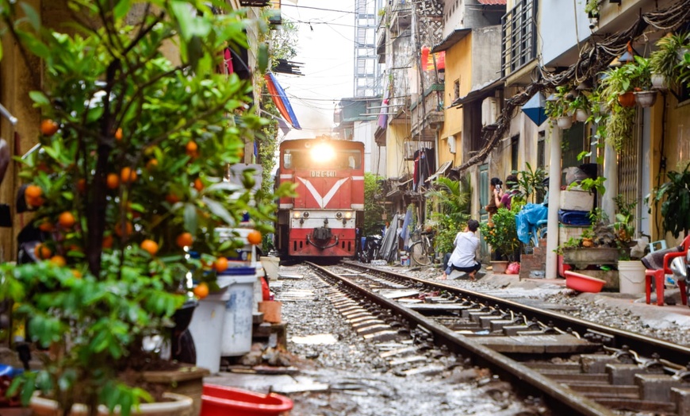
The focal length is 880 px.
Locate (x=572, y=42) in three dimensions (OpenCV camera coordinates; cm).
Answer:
(413, -301, 1606)

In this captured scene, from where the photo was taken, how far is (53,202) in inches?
121

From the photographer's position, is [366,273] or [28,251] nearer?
[28,251]

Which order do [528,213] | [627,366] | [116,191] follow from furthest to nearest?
[528,213] > [627,366] > [116,191]

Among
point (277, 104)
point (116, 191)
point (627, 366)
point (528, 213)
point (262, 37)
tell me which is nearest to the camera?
point (116, 191)

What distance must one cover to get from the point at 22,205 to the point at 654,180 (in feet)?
36.0

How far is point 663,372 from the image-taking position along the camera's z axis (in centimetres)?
562

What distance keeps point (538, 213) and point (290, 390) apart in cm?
1172

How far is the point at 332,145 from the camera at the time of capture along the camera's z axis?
25.6 metres

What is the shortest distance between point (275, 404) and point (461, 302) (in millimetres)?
7538

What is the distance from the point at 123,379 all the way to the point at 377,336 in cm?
505

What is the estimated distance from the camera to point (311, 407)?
4.65m

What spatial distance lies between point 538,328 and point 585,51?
736 centimetres

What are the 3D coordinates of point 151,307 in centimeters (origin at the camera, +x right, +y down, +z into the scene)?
(-60, 31, 273)

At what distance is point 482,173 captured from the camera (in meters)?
25.2

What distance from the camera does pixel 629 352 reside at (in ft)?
20.0

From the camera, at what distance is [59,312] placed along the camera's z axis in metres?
3.12

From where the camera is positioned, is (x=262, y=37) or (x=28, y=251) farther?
(x=262, y=37)

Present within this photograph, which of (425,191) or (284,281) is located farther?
(425,191)

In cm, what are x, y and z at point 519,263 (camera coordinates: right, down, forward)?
(322, 103, 1628)

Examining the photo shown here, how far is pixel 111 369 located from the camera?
2.82m

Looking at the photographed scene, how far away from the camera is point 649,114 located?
13.9 metres

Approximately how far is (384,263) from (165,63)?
3010 centimetres
